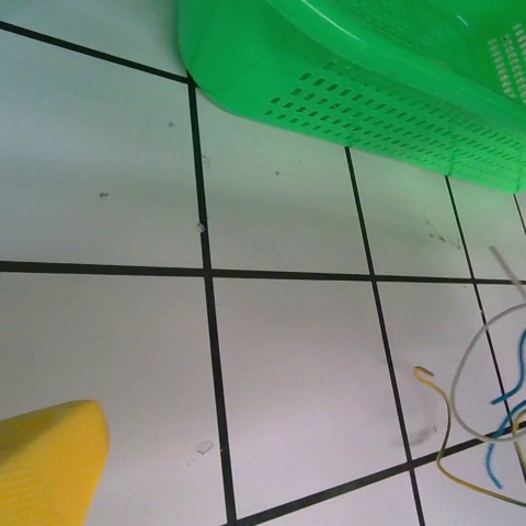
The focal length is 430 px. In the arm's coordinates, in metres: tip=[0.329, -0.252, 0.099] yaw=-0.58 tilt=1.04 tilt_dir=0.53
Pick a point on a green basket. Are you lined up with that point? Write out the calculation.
Green basket: pixel (502, 95)
Going straight down, the gripper lands at: (172, 438)
Error right in the image ≈ 0.087 m
Error up in the image ≈ 0.134 m
Image right, in the arm's axes = (cos(yaw), sin(yaw)) = (cos(-0.58), sin(-0.58)) = (0.836, -0.548)
Image up, in the arm's axes = (-sin(yaw), cos(yaw)) = (0.548, 0.836)
Move = error right × image right + error up × image up = 0.087 × (0.836, -0.548) + 0.134 × (0.548, 0.836) = (0.146, 0.064) m
Goal = tip + move = (0.329, -0.252) + (0.146, 0.064) = (0.475, -0.188) m
Length of the move = √(0.146² + 0.064²) = 0.159 m
Lined up (within 0.02 m)? 0.159 ≥ 0.02, so no
